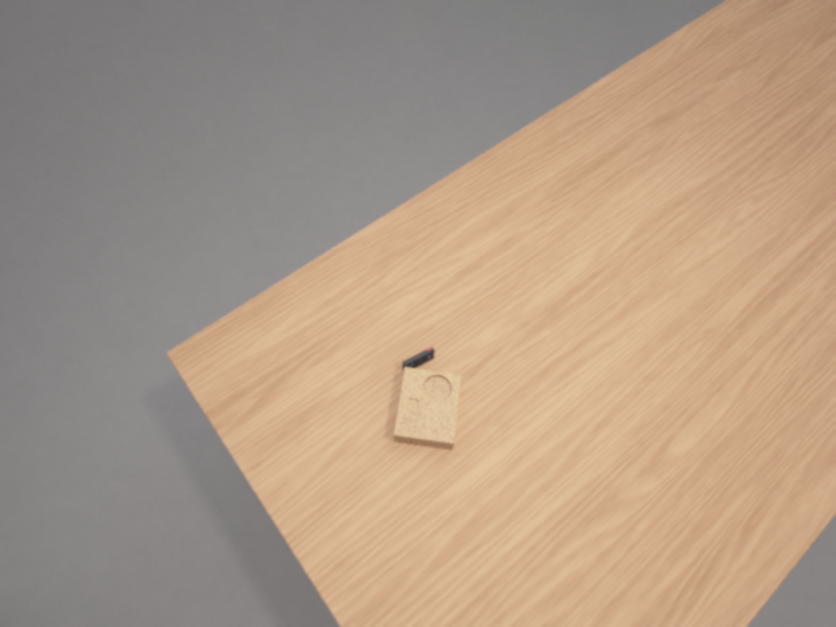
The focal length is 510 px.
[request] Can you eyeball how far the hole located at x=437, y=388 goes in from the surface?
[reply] Approximately 0.9 centimeters.
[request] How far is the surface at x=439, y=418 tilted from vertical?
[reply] Approximately 90°.
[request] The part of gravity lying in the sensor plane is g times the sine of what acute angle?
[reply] Approximately 27°.
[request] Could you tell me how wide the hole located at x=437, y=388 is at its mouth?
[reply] Approximately 4.3 centimeters.
